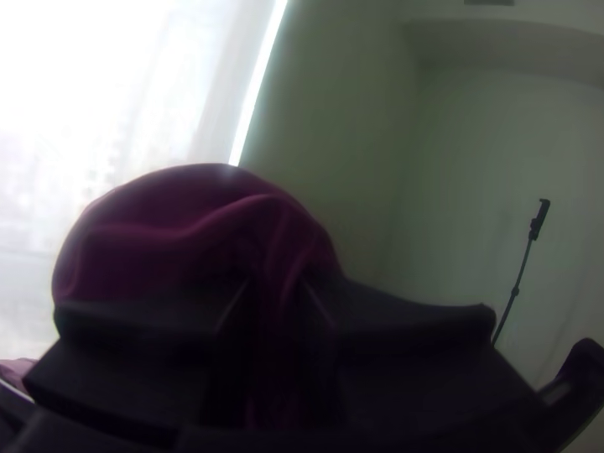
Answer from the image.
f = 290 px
Is the point at (473,48) at less than 200 cm from the camera? Answer in JSON.

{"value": true}

What's the depth of the point at (399,215) in this frame, in cm? Round it. Answer in JSON.

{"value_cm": 132}

how far away is the point at (112,162) from the camera in this shot
I need it in cm. Round it. Answer in JSON.

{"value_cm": 42}

What distance is the point at (482,165) from the camera at, in cm? Round it. Answer in JSON.

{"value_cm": 107}

From the camera's point of view, is the point at (476,11) or the point at (439,184) farther away? Answer in JSON.

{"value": "point at (439,184)"}

Say the depth of the point at (317,89). I need it in cm. Round it. Answer in JSON.

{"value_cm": 73}

Work out how far the point at (317,89) is from the point at (476,11). I need it in cm. Round it. Answer in JSON.

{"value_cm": 72}

